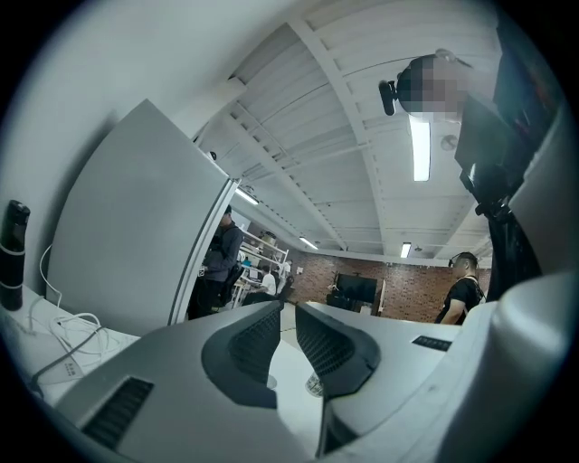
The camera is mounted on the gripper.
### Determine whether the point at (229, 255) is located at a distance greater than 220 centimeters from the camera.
No

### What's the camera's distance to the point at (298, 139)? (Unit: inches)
69.9 inches

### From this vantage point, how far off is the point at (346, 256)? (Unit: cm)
453.5 centimeters

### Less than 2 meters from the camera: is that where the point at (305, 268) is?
No

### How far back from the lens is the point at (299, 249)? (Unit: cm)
490.2 centimeters

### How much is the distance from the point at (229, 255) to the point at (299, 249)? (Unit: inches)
147.8 inches

